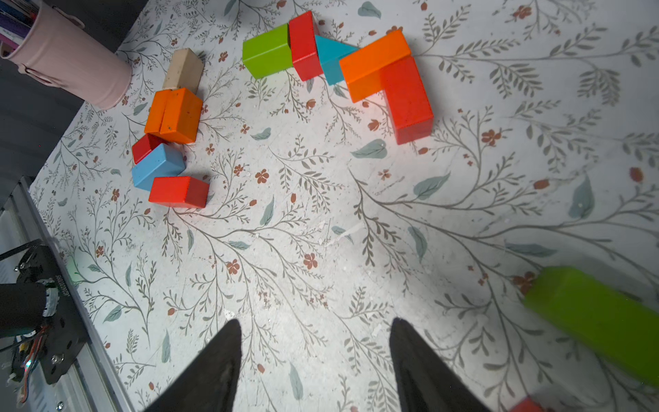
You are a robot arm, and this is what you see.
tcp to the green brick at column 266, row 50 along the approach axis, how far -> About 242 millimetres.
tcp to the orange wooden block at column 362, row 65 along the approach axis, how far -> About 181 millimetres.
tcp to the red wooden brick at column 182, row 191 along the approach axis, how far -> About 170 millimetres.
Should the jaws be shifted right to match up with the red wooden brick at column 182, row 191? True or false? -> False.
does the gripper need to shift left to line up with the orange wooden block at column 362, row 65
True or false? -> False.
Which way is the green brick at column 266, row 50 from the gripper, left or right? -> Left.
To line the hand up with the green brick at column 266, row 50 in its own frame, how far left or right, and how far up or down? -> 62 millimetres left, 114 millimetres up.
